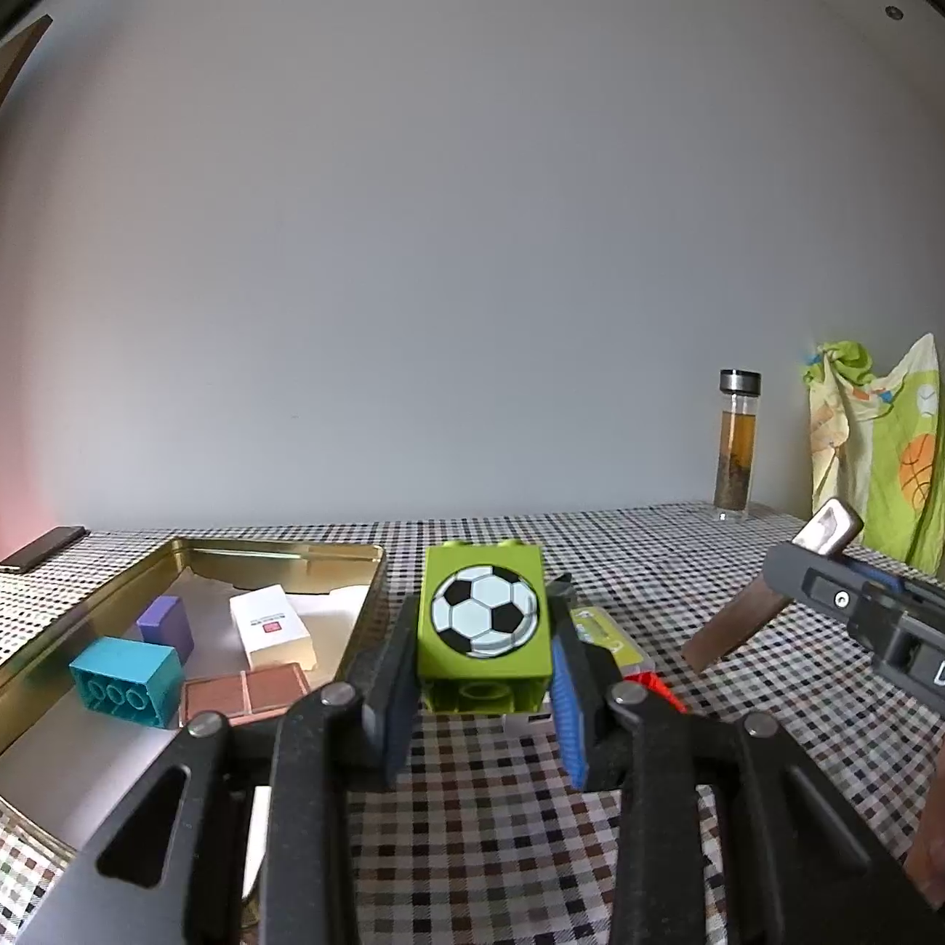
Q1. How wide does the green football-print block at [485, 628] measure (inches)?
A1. 1.2 in

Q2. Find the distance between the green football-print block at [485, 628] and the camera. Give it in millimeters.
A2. 100 mm

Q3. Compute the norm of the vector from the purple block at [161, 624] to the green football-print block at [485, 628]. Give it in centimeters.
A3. 22.1 cm

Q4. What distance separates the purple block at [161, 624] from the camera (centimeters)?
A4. 20.4 cm

